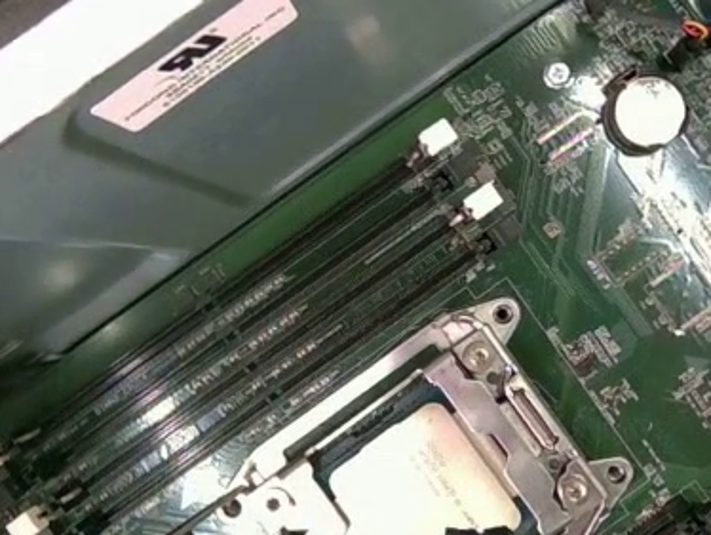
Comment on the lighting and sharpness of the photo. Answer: Bright with strong glare, slightly blurry.
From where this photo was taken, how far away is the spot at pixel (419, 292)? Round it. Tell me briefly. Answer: Looks like 8in.
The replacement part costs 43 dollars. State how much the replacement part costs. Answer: The replacement part costs 43 dollars.
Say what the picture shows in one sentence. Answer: It shows a close view of the inside of a computer, with a green motherboard, a processor in its socket and memory slots next to it.
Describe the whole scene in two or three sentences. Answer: A green circuit board fills most of the view, with a processor held in a silver metal socket frame at the bottom and a row of long dark memory slots running diagonally beside it. A large grey cover with a pinkish-white label sits at the upper left. A round, shiny coin-cell battery is near the upper right corner.
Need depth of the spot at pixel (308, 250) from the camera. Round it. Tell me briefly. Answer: 8in, roughly.
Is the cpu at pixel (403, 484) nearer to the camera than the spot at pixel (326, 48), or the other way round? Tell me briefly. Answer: That would be the spot at pixel (326, 48).
